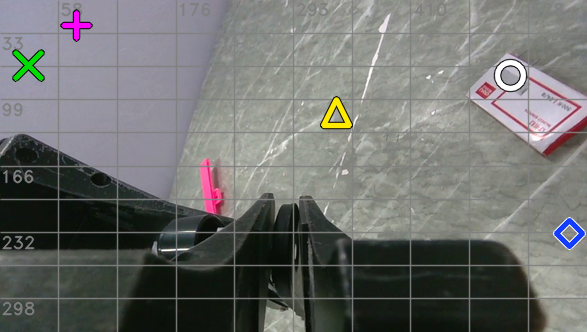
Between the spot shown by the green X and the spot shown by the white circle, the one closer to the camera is the spot shown by the white circle.
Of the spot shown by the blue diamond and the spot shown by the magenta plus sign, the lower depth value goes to the spot shown by the blue diamond.
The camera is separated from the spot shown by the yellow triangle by 13.8 inches.
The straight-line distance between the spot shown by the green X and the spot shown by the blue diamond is 30.6 inches.
